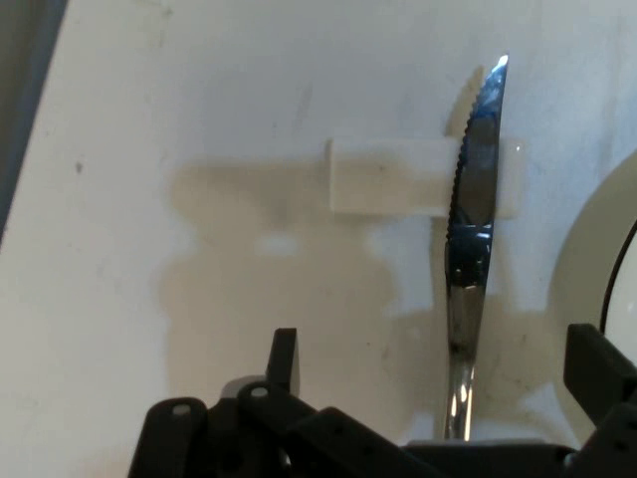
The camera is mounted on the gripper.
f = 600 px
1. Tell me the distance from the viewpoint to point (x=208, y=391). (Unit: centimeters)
26.8
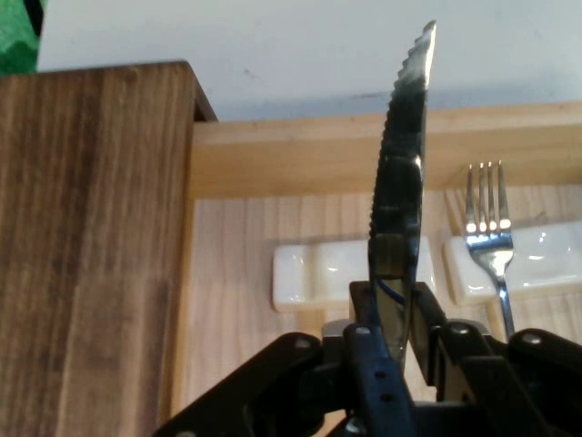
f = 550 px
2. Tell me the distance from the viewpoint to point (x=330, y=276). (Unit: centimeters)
36.5
